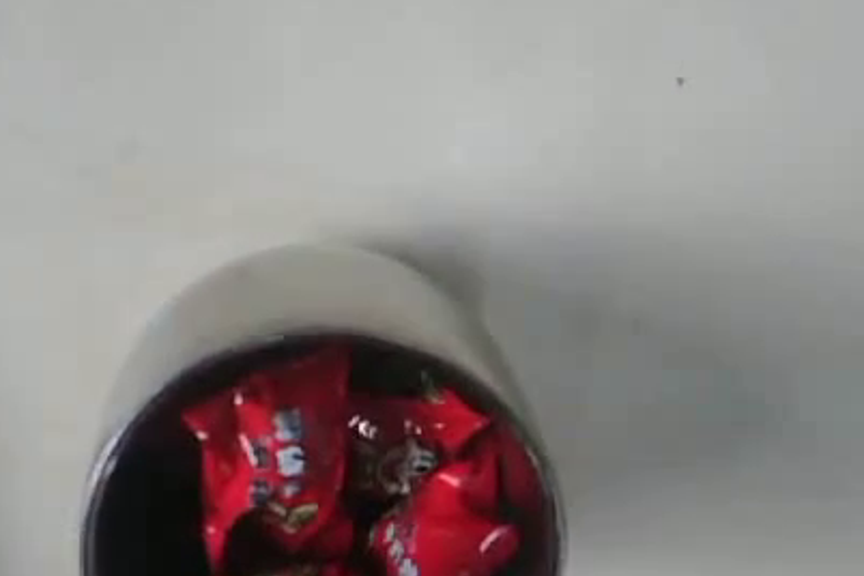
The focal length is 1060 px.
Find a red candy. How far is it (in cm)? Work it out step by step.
Position in the image: (271, 437)
Endpoints: (263, 372), (282, 549)
Apparent size = √((282 − 263)² + (549 − 372)²) = 178 px
Real size ≈ 2.6 cm
Distance = focal length × real size / apparent size = 1060 × 2.6 / 178 = 15.5 cm
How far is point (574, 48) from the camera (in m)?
0.20
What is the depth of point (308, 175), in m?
0.21
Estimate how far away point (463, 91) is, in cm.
20.3
